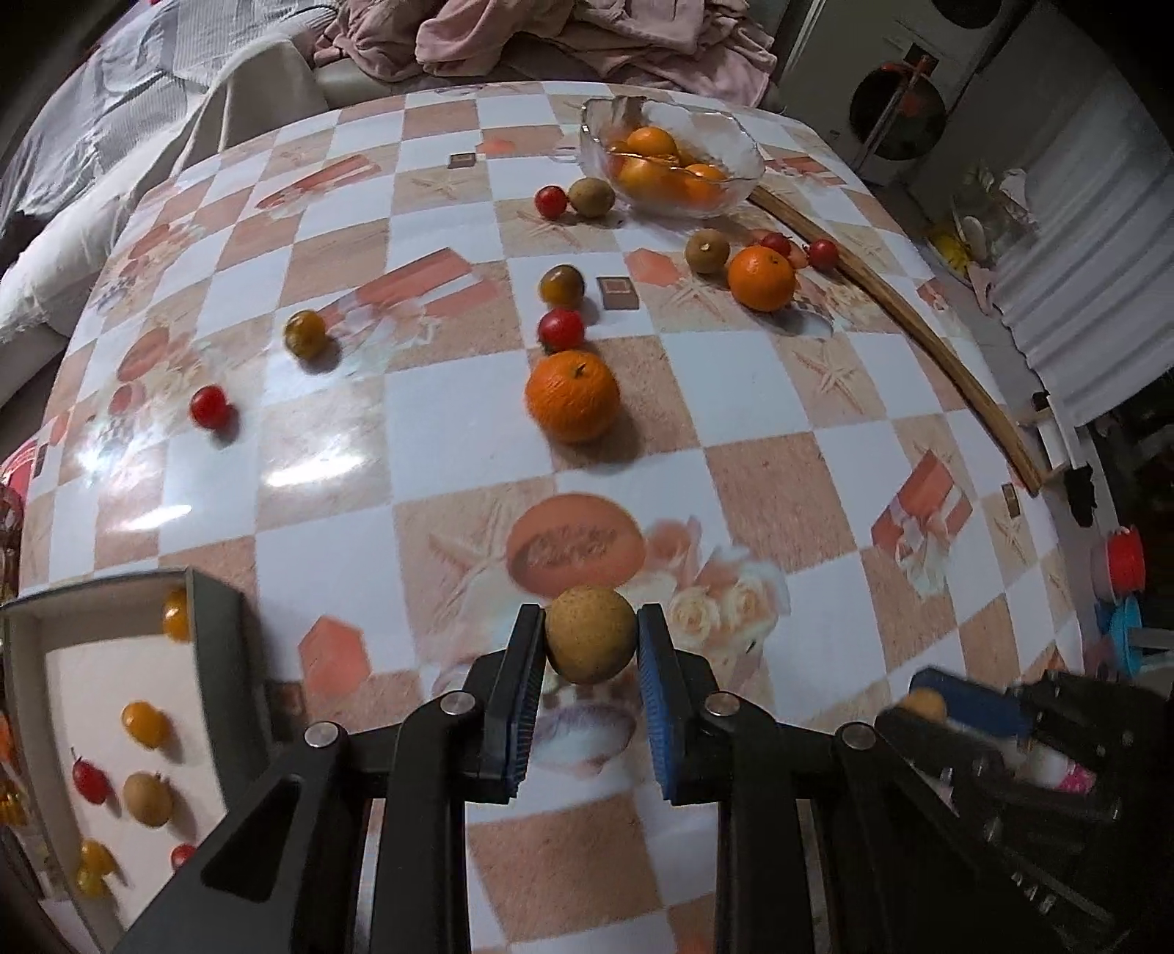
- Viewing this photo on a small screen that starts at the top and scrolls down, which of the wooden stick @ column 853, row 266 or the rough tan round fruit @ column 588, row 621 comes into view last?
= the rough tan round fruit
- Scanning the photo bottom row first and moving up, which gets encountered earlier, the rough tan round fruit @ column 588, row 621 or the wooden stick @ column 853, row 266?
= the rough tan round fruit
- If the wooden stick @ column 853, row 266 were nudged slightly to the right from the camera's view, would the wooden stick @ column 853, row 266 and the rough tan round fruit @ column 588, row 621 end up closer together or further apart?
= further apart
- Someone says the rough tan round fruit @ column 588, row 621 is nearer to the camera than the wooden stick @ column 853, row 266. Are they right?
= yes
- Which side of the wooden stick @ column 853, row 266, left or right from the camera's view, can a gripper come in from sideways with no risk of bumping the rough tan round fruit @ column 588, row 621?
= right
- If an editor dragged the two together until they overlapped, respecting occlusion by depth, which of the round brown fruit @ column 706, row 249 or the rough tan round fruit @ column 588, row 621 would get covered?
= the round brown fruit
